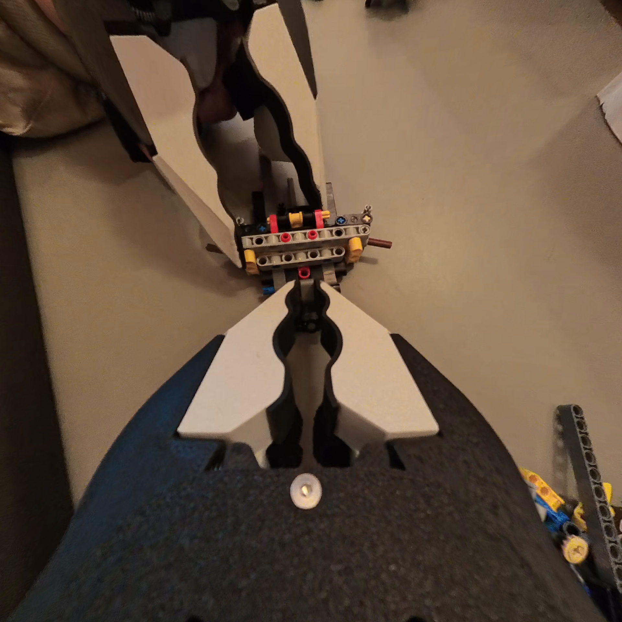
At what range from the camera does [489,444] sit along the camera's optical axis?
61 millimetres

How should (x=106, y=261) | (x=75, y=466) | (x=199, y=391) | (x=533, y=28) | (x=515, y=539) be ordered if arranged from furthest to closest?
(x=533, y=28) > (x=106, y=261) > (x=75, y=466) > (x=199, y=391) > (x=515, y=539)

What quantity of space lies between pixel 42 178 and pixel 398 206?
0.882 ft

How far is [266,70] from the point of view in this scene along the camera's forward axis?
0.128 metres

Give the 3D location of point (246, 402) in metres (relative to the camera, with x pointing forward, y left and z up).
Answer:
(0.071, 0.018, -0.025)

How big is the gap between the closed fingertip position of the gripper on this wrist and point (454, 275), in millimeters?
103

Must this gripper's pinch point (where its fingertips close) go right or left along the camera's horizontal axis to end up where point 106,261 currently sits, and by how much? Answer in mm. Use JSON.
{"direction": "left", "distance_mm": 144}

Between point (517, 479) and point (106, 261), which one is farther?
point (106, 261)

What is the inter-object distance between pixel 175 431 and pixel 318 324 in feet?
0.331

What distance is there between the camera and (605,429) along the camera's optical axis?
15.7cm

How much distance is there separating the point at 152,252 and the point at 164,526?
0.183m

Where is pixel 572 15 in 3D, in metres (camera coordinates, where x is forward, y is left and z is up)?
(0.222, -0.222, 0.251)

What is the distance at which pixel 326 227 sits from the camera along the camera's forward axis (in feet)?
0.519

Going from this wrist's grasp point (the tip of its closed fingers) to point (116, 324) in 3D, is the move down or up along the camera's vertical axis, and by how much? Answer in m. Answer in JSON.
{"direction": "down", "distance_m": 0.024}

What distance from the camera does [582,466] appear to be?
14.0 centimetres

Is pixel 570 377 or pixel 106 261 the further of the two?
pixel 106 261

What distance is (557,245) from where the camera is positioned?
0.182m

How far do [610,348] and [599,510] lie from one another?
9.7cm

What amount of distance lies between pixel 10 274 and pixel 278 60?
0.211 meters

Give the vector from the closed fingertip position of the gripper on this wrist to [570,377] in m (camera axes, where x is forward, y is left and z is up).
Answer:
(0.012, -0.164, -0.057)

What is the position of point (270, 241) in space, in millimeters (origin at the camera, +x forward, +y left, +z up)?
(156, 24, 41)

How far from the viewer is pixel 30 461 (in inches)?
5.75

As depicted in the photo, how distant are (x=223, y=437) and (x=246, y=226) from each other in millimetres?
128

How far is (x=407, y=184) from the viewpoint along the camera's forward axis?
0.636 feet

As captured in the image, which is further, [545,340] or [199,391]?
[545,340]

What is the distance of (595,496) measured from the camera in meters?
0.133

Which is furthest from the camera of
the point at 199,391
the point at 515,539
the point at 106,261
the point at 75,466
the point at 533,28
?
the point at 533,28
